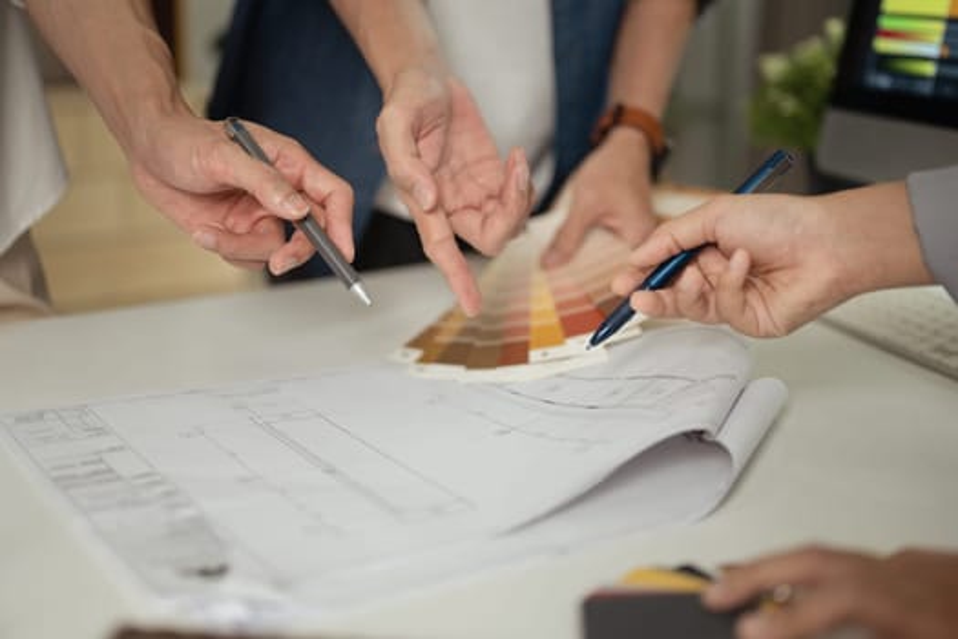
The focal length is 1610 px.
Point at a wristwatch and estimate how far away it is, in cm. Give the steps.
Position in the image: (639, 125)
Endpoints: (604, 114), (670, 148)
Apparent size = √((670 - 604)² + (148 - 114)²) = 74 px
True size ≈ 5.1 cm
Depth = focal length × true size / apparent size = 1610 × 5.1 / 74 = 111.0 cm
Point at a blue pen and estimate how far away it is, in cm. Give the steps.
Position in the image: (688, 254)
Endpoints: (588, 347), (791, 154)
Apparent size = √((791 - 588)² + (347 - 154)²) = 280 px
True size ≈ 14.8 cm
Depth = focal length × true size / apparent size = 1610 × 14.8 / 280 = 85.1 cm
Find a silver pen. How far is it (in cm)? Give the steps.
Position in the image: (305, 221)
Endpoints: (229, 117), (369, 303)
Apparent size = √((369 - 229)² + (303 - 117)²) = 233 px
True size ≈ 12.0 cm
Depth = focal length × true size / apparent size = 1610 × 12.0 / 233 = 82.9 cm
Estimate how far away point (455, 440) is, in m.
0.760
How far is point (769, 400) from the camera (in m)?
0.789
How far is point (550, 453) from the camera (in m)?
0.739
